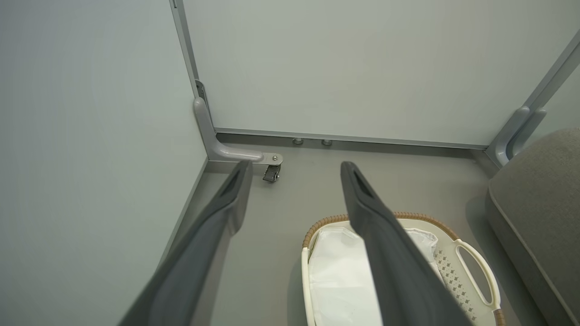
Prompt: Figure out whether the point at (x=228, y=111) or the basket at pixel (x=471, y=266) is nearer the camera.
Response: The basket at pixel (x=471, y=266), I think.

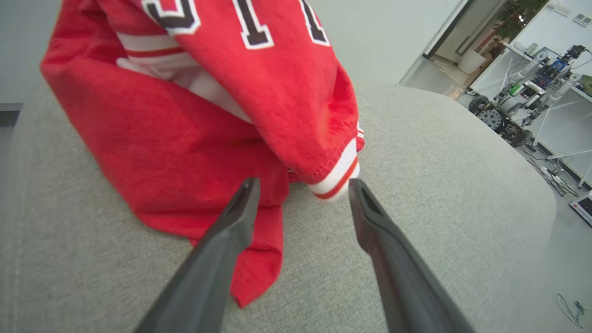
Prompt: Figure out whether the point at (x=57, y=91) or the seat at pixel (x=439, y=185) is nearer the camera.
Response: The point at (x=57, y=91), I think.

